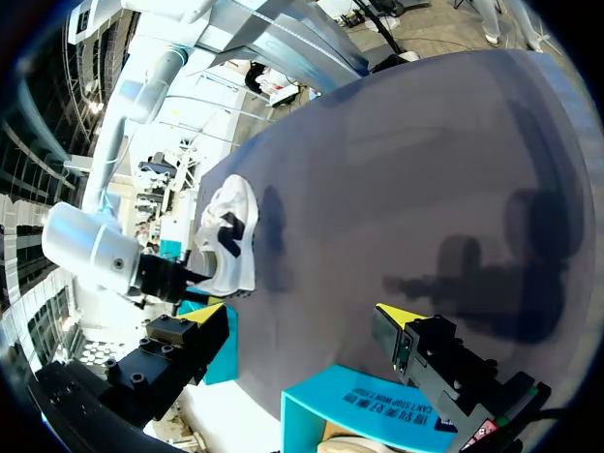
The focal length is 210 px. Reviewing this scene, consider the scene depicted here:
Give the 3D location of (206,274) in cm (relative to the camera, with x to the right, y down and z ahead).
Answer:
(-20.3, 10.2, 39.5)

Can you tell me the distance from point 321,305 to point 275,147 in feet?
1.54

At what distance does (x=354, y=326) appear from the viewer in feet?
1.10

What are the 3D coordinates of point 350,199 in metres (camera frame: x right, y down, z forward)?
(0.094, -0.051, 0.384)

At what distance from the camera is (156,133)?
343.1 centimetres

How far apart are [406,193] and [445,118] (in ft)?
0.54

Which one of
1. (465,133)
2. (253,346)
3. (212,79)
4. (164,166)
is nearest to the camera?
(465,133)

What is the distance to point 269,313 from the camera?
1.673ft

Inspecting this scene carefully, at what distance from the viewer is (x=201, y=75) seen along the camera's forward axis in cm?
237.1

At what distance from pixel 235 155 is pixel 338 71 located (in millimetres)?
573

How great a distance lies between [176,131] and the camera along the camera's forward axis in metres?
3.71

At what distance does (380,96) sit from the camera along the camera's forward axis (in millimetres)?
353

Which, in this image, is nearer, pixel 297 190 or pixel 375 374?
pixel 375 374

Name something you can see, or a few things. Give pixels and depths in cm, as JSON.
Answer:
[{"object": "white shoe", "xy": [230, 247], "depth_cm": 39.9}]

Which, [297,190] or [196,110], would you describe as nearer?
[297,190]

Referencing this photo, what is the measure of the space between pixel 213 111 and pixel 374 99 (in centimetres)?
399.1

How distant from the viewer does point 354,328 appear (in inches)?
13.16

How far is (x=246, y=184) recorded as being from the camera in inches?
18.01
